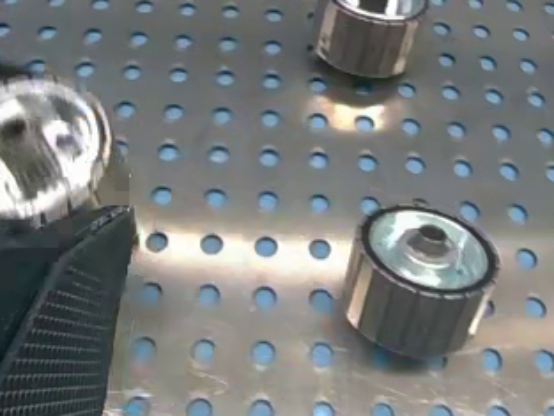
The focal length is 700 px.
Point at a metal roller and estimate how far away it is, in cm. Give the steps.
Pixel: (367, 15)
Endpoints: (317, 9), (415, 34)
Size in the image = √((415 − 317)² + (34 − 9)²) = 101 px
Actual size ≈ 3.5 cm
Depth = focal length × actual size ÷ size in the image = 700 × 3.5 ÷ 101 = 24.3 cm
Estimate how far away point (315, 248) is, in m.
0.22
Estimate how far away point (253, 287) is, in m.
0.20
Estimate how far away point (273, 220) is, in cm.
21.9
